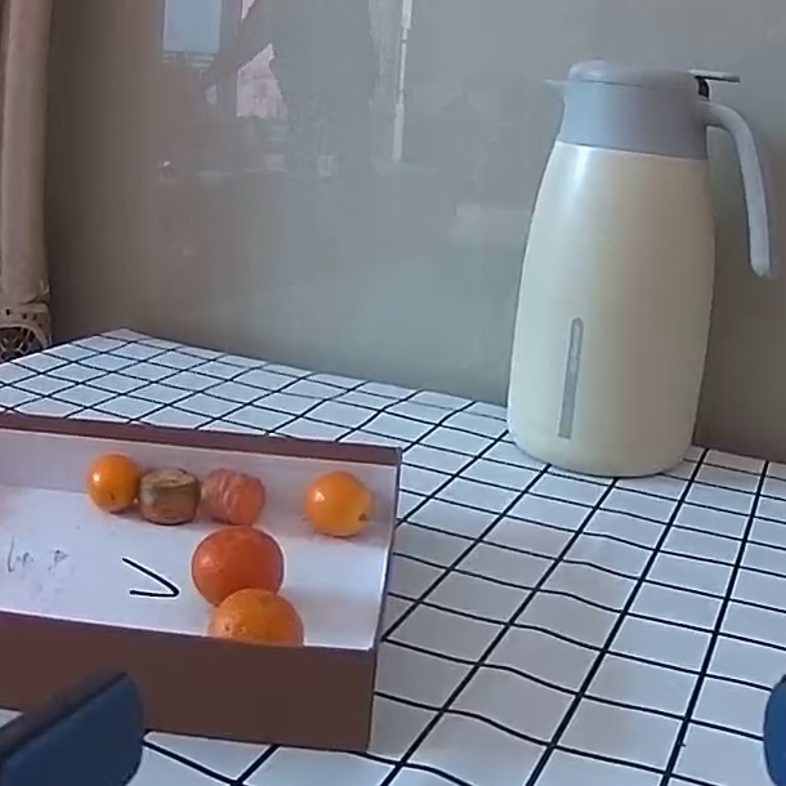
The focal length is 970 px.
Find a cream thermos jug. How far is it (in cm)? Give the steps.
Position in the image: (616, 272)
Edge pixels: (612, 476), (680, 68)
Apparent size = √((680 - 612)² + (476 - 68)²) = 414 px
True size ≈ 27.5 cm
Distance from the camera = focal length × true size / apparent size = 970 × 27.5 / 414 = 64.4 cm
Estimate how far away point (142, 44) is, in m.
0.84
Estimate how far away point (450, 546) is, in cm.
53.8
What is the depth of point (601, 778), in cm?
35.5
